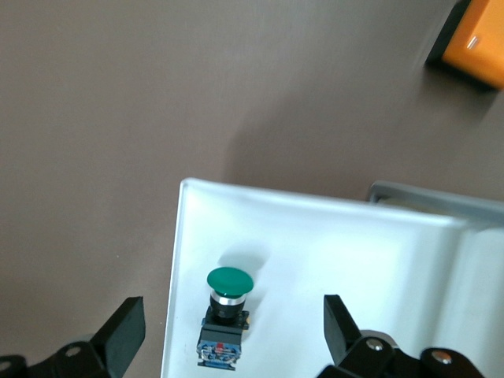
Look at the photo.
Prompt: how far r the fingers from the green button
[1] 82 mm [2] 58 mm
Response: 1

